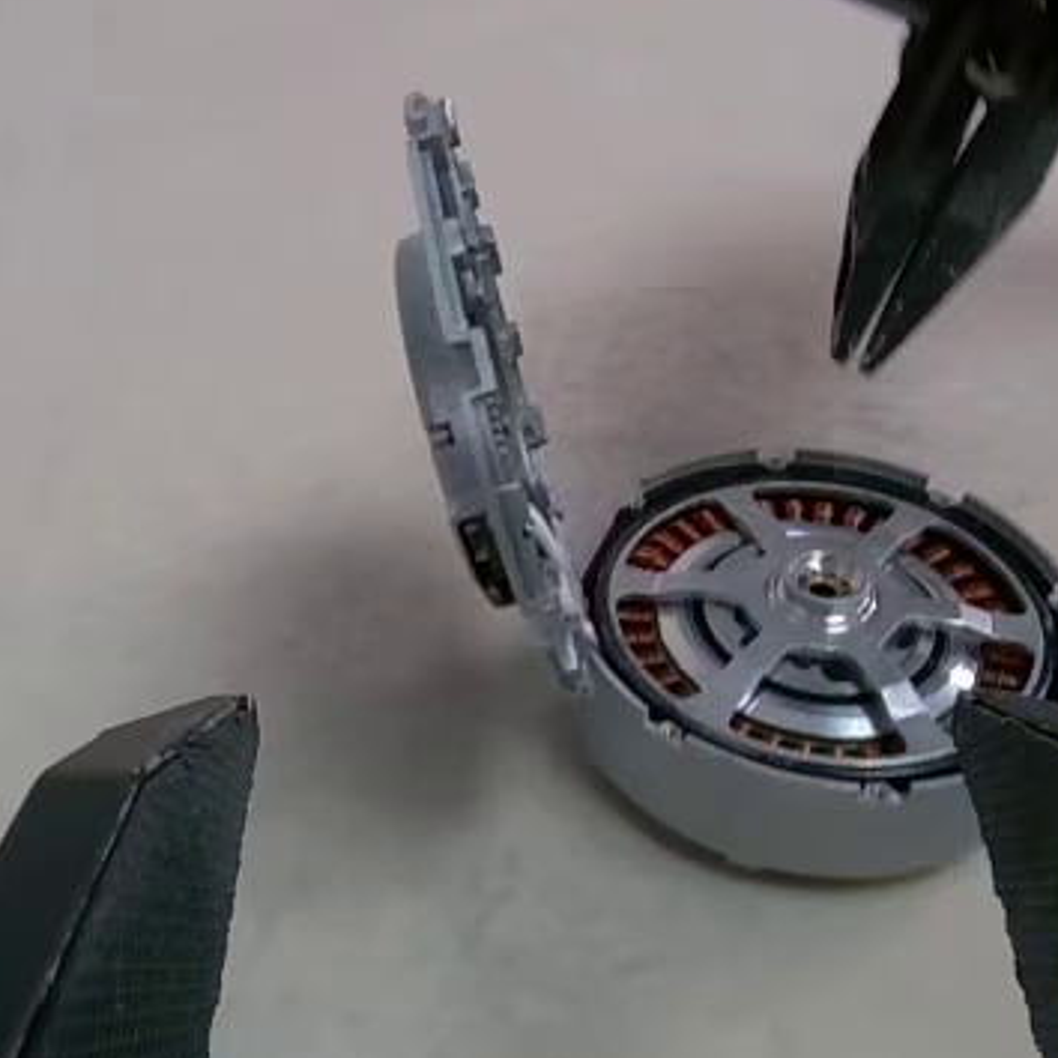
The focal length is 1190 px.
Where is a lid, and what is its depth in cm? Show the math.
Location: (464, 345)
Edges: (423, 412), (521, 386)
Apparent span = √((521 − 423)² + (412 − 386)²) = 101 px
True span ≈ 1.4 cm
Depth = focal length × true span ÷ apparent span = 1190 × 1.4 ÷ 101 = 16.5 cm
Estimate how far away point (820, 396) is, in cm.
30.3
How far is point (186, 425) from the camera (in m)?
0.296
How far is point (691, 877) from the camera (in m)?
0.195
